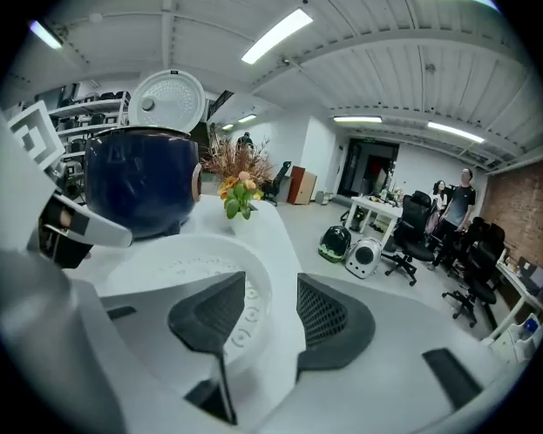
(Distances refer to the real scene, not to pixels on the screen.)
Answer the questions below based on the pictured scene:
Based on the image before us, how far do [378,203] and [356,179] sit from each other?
413.7 centimetres

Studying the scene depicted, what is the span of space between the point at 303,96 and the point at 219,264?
12.575ft

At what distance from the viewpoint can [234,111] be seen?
13.124ft

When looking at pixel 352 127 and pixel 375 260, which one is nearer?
pixel 375 260

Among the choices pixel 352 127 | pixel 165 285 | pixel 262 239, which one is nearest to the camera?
pixel 165 285

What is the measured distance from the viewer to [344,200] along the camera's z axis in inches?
170.42

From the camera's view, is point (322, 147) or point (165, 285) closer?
point (165, 285)

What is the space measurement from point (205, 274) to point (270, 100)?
13.272ft

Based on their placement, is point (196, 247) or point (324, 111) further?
point (324, 111)

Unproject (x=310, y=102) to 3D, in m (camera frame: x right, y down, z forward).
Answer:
(0.966, -2.816, 2.496)

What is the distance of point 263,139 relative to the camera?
392.3 centimetres

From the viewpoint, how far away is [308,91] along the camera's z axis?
2.162 m

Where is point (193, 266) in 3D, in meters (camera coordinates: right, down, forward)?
(-0.130, 0.083, 0.194)

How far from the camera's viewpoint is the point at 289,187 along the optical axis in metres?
3.360

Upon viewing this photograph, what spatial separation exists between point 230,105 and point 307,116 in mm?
2835

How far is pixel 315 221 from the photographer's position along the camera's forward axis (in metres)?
2.507

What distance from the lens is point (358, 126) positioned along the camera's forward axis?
293.5 centimetres

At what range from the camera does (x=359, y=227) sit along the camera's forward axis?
2338 mm

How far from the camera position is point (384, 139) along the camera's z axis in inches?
110.45

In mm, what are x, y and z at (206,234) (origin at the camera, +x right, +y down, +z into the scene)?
(-112, 32, 212)

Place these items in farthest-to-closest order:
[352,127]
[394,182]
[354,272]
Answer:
[352,127]
[394,182]
[354,272]

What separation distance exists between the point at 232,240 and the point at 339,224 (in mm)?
2797

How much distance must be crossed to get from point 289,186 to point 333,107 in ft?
8.230
